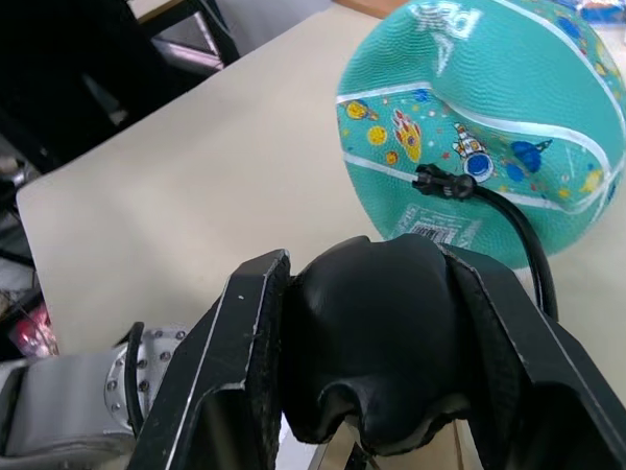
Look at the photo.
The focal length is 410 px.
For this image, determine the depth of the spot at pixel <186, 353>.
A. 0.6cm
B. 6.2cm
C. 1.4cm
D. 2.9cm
B. 6.2cm
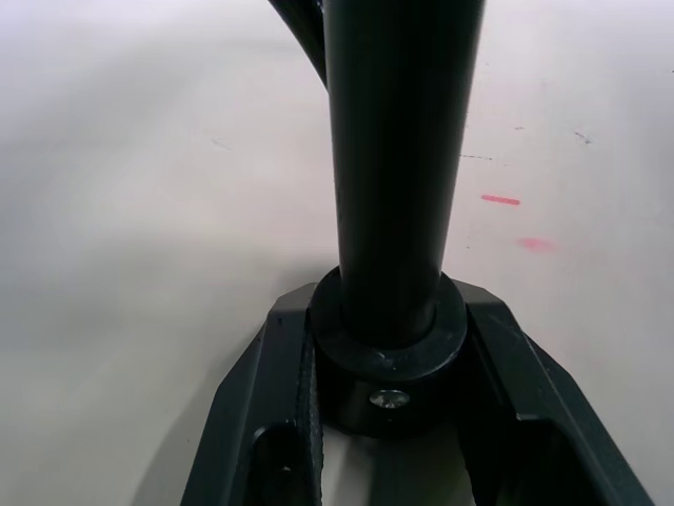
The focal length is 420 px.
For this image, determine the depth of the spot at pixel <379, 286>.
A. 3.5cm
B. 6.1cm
B. 6.1cm
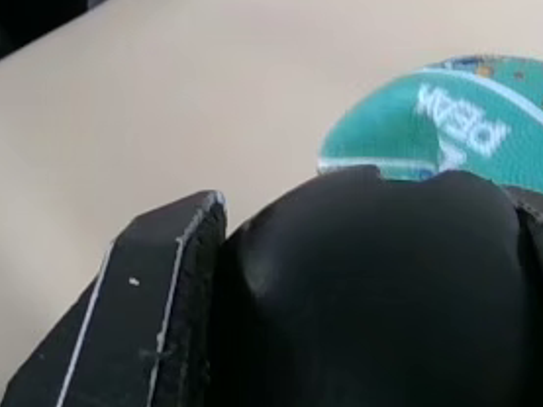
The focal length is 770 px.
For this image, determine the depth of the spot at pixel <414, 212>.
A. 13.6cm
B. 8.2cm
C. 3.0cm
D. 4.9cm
B. 8.2cm
